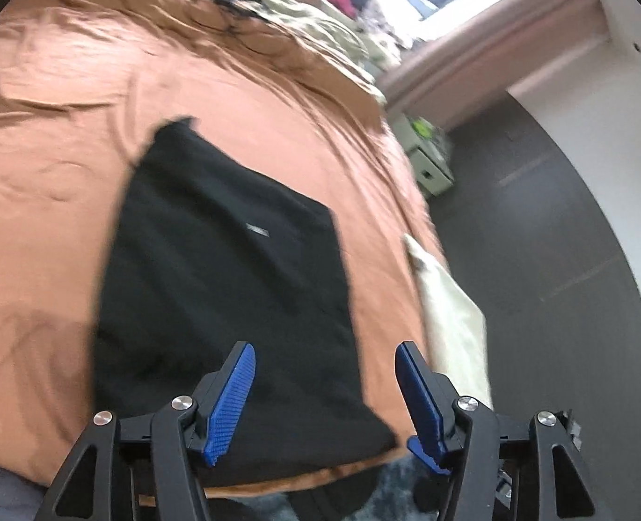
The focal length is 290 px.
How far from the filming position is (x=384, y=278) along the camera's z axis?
46.8 cm

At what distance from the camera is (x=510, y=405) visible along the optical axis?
43.20 inches

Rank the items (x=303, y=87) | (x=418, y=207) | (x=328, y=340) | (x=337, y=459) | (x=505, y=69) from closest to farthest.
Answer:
(x=337, y=459), (x=328, y=340), (x=303, y=87), (x=418, y=207), (x=505, y=69)

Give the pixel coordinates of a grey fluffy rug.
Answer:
(367, 508)

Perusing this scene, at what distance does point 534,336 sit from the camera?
43.80 inches

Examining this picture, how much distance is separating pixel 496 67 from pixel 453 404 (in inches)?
76.66

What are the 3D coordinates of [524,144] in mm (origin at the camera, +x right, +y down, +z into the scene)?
(1208, -703, 1305)

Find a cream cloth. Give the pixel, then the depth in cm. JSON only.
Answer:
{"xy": [452, 321], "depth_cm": 55.3}

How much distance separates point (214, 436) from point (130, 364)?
0.487 feet

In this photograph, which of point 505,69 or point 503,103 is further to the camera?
point 503,103

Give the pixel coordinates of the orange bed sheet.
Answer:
(40, 180)

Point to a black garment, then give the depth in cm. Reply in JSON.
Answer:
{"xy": [227, 283], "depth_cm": 25.4}

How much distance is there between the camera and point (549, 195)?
3.835 feet

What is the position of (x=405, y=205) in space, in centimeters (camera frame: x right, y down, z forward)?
(21.3, -13.8, 69.4)

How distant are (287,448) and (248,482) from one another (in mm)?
46

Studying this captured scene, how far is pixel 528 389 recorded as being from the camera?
1.057 metres

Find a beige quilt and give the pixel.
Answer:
[302,17]

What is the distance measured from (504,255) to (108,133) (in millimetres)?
1648

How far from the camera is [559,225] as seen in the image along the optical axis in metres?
1.113

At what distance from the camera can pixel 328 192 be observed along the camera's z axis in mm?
476

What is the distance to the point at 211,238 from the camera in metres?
0.264

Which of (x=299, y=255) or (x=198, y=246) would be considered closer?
(x=198, y=246)
